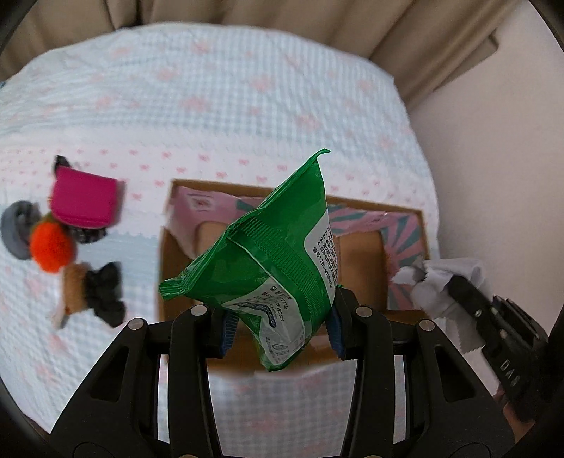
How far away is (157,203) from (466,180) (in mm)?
750

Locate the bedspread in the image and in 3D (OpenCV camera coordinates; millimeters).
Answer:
[247,92], at (-65, -232, 355)

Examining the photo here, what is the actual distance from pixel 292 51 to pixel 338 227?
402 mm

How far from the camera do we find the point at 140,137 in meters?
0.282

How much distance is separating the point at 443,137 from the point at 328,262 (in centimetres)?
73.7

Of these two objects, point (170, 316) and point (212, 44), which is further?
point (212, 44)

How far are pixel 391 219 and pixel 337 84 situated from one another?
1.117 feet

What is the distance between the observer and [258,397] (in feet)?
0.732

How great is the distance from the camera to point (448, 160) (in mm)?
530

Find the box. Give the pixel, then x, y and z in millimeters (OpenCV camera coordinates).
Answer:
(356,257), at (115, 63, 320)

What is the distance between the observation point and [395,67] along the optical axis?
1.867 ft

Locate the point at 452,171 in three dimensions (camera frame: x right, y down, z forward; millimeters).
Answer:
(530, -141, 516)

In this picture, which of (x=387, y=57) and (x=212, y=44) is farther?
(x=387, y=57)

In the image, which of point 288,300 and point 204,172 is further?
point 204,172

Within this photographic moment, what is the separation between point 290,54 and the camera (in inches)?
15.24

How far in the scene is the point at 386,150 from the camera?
0.425m

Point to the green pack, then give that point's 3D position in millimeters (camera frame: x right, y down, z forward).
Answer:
(271, 261), at (-4, 15, 73)

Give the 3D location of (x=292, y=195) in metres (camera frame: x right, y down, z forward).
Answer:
(0.004, -0.008, 0.081)

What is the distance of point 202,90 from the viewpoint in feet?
1.101

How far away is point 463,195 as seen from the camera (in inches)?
18.79
